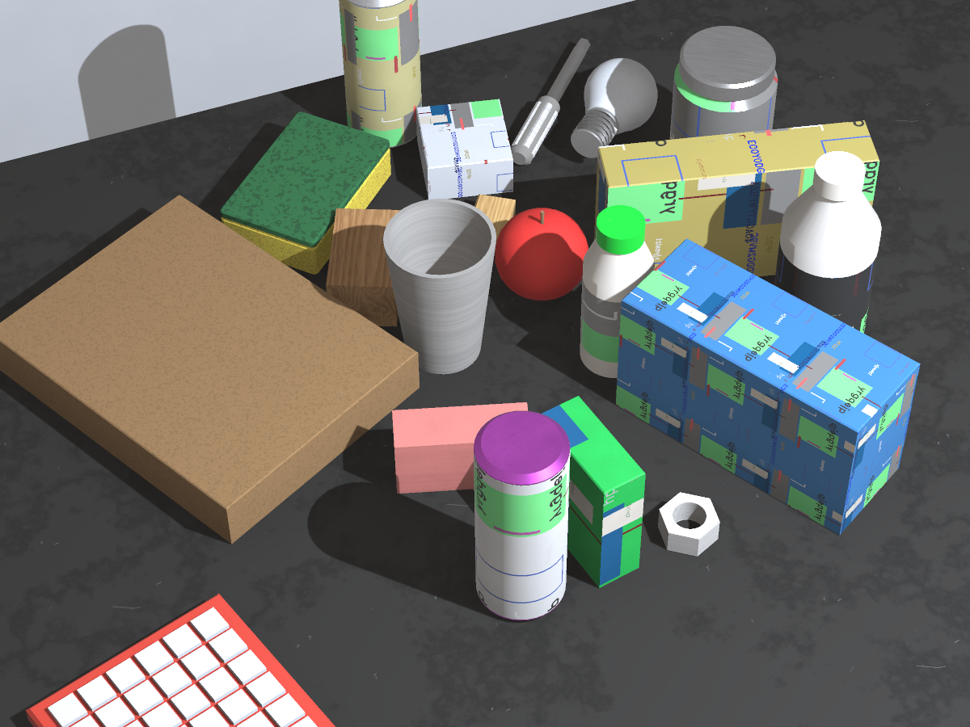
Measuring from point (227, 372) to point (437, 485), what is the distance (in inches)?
5.92

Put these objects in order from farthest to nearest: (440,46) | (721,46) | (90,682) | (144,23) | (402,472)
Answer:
(440,46), (144,23), (721,46), (402,472), (90,682)

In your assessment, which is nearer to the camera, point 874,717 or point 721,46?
point 874,717

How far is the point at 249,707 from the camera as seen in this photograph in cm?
126.3

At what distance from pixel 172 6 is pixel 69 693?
0.750 meters

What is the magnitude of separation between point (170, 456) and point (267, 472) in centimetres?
6.0

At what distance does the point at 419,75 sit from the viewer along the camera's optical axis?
61.68 inches

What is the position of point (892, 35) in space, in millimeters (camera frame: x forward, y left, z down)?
(1673, -302, -243)

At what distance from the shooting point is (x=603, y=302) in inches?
55.10

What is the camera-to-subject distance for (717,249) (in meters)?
1.482

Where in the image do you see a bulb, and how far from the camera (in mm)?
[613, 103], 1565 mm

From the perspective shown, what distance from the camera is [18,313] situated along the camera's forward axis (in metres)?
1.443

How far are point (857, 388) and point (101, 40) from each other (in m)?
0.805

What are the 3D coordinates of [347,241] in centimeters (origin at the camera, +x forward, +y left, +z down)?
(148.1, 9.0, -8.0)

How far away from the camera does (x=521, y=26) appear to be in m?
2.009

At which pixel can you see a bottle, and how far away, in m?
(610, 283), 1.387 m

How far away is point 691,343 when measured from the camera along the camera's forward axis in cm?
134.2

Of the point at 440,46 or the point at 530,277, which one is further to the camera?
the point at 440,46

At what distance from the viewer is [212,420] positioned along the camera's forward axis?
1.381 m
